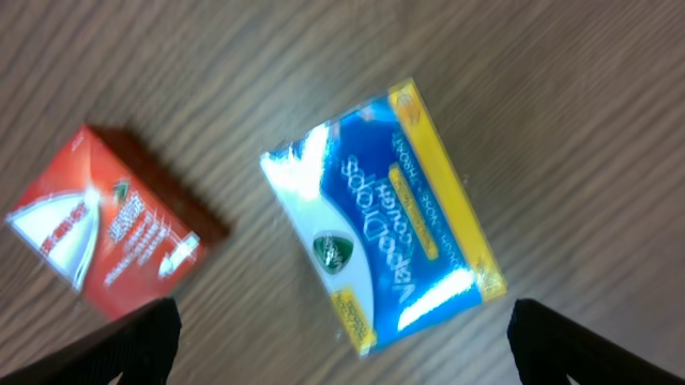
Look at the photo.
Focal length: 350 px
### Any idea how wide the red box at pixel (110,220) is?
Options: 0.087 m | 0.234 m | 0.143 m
0.087 m

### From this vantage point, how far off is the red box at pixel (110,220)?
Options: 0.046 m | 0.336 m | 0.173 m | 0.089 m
0.173 m

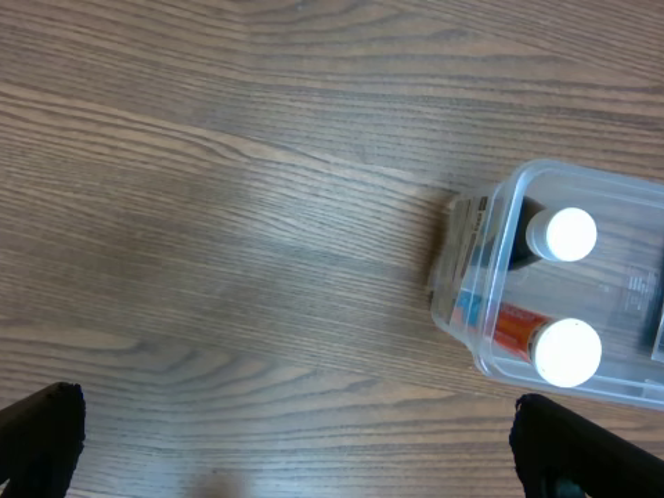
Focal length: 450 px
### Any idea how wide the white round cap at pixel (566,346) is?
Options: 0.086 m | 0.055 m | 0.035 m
0.035 m

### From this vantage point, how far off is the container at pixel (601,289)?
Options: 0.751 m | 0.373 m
0.373 m

